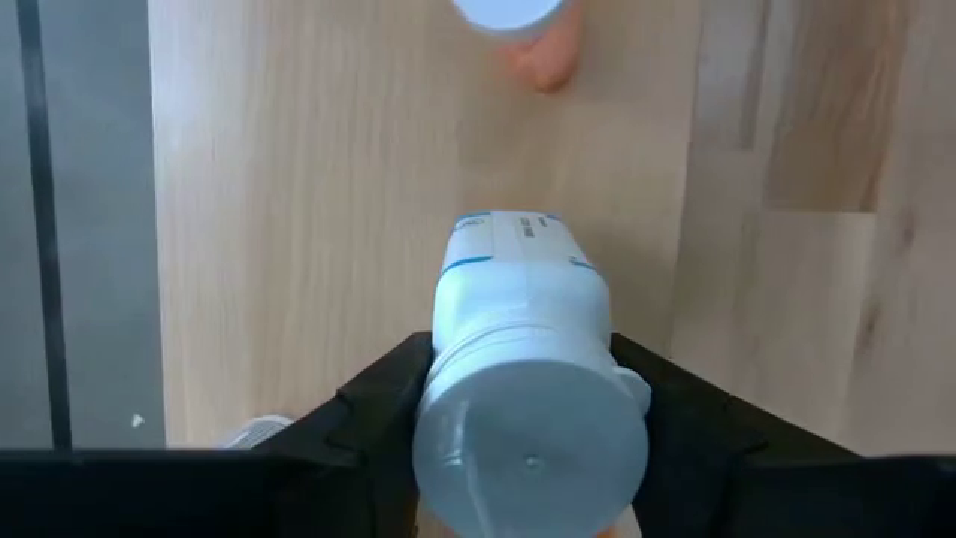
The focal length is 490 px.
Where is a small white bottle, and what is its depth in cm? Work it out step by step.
Pixel: (529, 428)
Edge pixels: (431, 370), (644, 381)
Size in the image = sqrt((644 - 431)^2 + (381 - 370)^2) = 213 px
Physical size: about 3.4 cm
Distance = focal length * physical size / size in the image = 490 * 3.4 / 213 = 7.8 cm
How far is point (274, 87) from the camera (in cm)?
16.5
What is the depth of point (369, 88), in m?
0.15
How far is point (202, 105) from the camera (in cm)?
17.3
